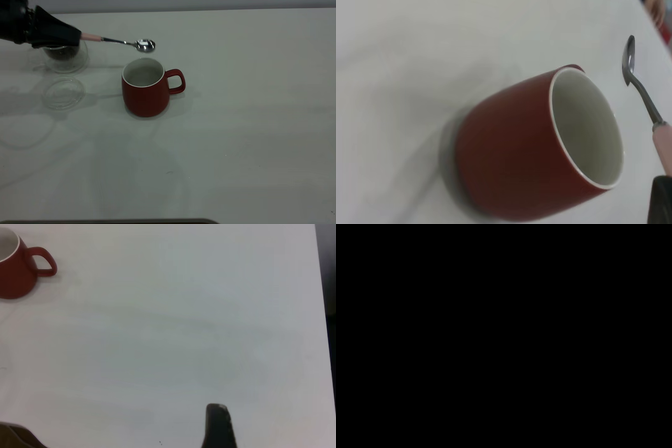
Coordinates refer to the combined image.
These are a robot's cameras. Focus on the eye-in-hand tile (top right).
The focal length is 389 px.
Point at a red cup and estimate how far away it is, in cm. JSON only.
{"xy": [540, 143], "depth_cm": 21.7}
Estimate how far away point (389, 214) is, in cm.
21.9
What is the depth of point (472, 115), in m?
0.26
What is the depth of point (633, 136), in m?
0.50
